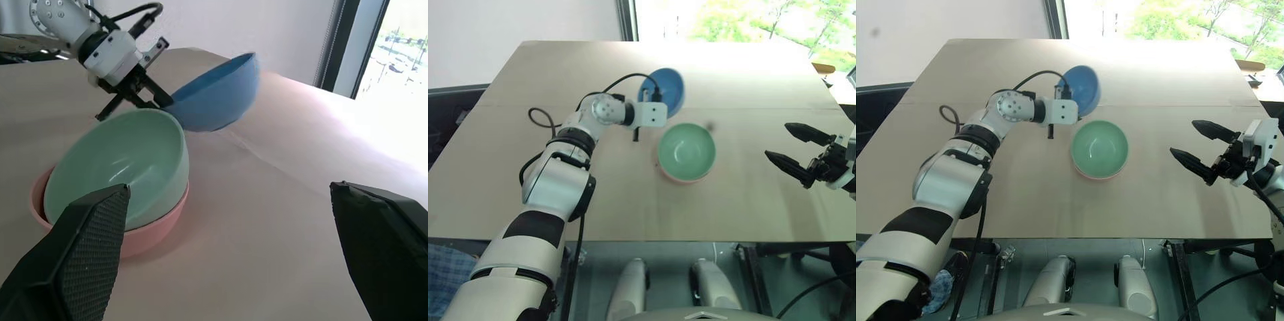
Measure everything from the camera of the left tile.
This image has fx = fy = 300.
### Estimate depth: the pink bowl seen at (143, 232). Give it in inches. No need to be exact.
Roughly 9 in

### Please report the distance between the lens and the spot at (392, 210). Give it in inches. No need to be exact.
Roughly 3 in

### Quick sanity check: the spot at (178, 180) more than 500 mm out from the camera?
No

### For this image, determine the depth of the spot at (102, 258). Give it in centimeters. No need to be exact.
Roughly 7 cm

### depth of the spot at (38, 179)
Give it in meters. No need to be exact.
Roughly 0.25 m

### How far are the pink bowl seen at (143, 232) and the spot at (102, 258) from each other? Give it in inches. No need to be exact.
Roughly 6 in

